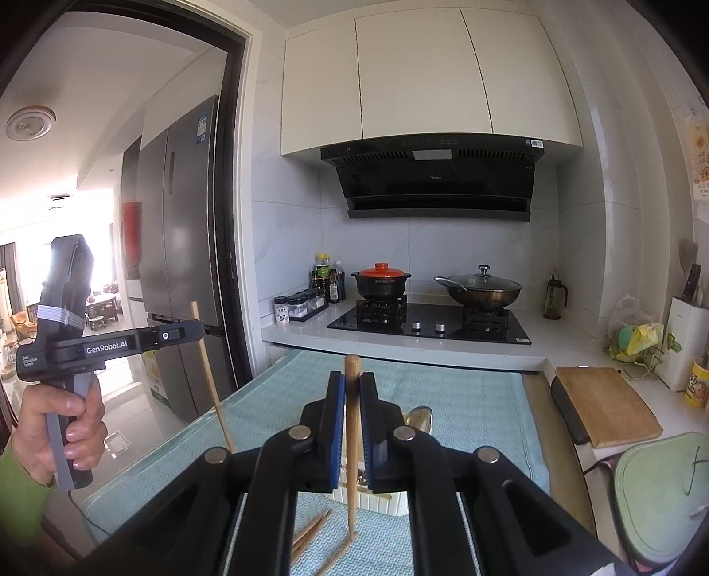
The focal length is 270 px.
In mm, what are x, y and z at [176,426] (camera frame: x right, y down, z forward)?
(-1270, 875, 1548)

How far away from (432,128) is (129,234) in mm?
1751

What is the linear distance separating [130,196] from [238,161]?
3.771 feet

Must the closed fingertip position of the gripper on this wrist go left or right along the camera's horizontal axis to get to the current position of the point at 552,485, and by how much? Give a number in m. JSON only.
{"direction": "right", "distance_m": 0.363}

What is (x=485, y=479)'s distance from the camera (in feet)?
0.181

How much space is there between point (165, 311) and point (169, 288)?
0.159 metres

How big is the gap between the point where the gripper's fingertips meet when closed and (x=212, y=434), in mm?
557

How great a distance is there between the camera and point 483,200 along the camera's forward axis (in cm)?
103.5

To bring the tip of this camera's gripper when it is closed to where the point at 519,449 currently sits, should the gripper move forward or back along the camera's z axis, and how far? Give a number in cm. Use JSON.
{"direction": "forward", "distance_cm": 29.5}

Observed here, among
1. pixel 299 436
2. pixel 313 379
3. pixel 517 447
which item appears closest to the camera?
pixel 299 436

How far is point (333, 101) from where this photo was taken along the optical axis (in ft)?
2.934

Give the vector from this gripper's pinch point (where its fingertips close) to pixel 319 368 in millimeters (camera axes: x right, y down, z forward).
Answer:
(-98, 157, 706)

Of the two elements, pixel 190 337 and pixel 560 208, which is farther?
pixel 560 208

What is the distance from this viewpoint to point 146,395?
1960mm

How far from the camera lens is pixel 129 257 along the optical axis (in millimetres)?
1290

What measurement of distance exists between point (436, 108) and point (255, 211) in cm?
78.9

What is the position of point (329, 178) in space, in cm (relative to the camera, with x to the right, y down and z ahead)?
(-11.3, -70.7, 138.0)

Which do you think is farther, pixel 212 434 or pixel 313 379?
pixel 313 379

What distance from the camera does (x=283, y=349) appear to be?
1036 millimetres

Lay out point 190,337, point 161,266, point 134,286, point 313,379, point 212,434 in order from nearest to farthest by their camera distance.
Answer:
point 190,337
point 212,434
point 313,379
point 161,266
point 134,286

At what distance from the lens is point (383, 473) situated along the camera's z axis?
6.7 centimetres

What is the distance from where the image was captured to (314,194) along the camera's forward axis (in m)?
1.343

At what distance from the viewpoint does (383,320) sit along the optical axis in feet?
3.553

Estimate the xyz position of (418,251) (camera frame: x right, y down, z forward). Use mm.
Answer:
(339, -278, 1309)

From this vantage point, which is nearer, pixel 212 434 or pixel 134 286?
pixel 212 434

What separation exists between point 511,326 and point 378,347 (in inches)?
21.21

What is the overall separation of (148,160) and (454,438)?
6.270 ft
